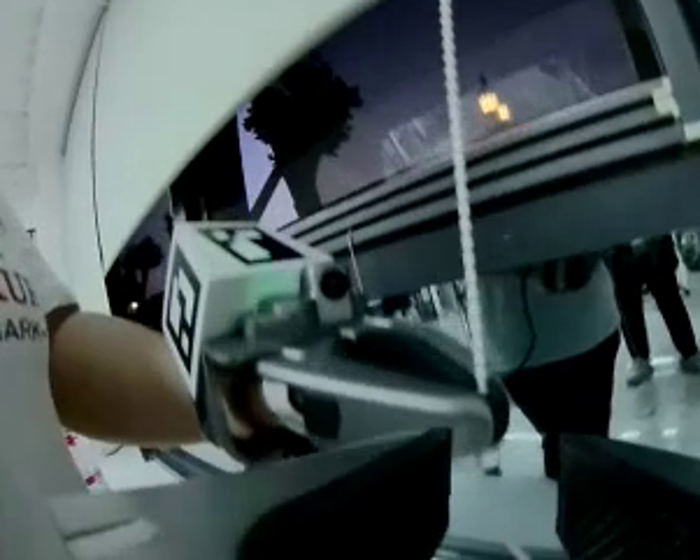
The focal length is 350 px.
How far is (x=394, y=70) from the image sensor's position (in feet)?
1.294

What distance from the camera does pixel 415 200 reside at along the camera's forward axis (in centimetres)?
37.4

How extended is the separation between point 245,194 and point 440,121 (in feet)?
1.318

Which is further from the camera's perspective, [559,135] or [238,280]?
[559,135]

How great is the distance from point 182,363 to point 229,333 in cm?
4.5

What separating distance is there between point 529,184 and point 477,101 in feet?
0.387

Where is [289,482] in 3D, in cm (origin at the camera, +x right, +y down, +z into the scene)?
(-1.3, 3.7, 6.5)

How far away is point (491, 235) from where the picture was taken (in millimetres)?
324

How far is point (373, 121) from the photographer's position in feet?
1.400

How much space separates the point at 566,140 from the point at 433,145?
0.153 metres

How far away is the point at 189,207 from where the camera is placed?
0.723 meters

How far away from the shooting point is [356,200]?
0.447 m

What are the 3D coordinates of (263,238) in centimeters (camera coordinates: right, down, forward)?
(-5.3, -2.5, 22.9)

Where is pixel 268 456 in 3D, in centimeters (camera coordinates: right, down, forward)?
(-4.7, 9.0, 18.6)

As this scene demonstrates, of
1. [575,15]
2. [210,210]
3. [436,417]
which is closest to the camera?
[436,417]

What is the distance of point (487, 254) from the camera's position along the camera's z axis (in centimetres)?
33.0

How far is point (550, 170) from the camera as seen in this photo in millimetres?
262

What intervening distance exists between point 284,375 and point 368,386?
0.039 m

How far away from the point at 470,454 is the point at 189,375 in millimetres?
148

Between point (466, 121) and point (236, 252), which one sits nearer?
point (236, 252)

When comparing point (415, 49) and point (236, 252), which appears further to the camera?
point (415, 49)

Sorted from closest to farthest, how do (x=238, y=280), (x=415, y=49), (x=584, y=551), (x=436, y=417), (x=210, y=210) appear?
(x=584, y=551) < (x=436, y=417) < (x=238, y=280) < (x=415, y=49) < (x=210, y=210)

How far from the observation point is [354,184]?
46.3 centimetres
